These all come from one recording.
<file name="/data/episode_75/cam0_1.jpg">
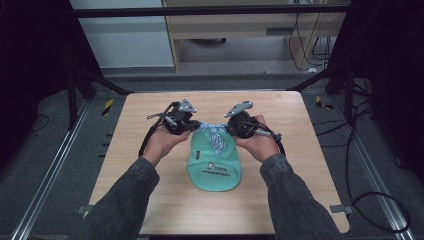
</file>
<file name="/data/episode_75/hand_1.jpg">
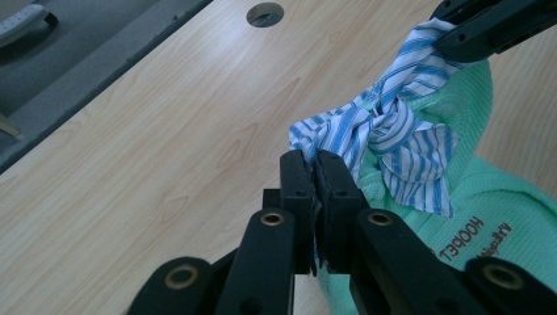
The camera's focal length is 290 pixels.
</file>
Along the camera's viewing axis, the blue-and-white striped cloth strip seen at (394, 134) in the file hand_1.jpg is 0.109m out.
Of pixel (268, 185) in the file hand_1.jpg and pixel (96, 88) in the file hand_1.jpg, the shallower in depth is pixel (268, 185) in the file hand_1.jpg.
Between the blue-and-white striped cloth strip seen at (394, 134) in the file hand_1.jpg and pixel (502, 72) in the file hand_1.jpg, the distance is 0.260m.
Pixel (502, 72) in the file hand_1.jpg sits 0.282m from the camera.
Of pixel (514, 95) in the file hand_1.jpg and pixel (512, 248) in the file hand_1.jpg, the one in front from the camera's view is pixel (512, 248) in the file hand_1.jpg.
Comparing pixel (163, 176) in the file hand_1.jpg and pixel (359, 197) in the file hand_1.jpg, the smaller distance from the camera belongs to pixel (359, 197) in the file hand_1.jpg.
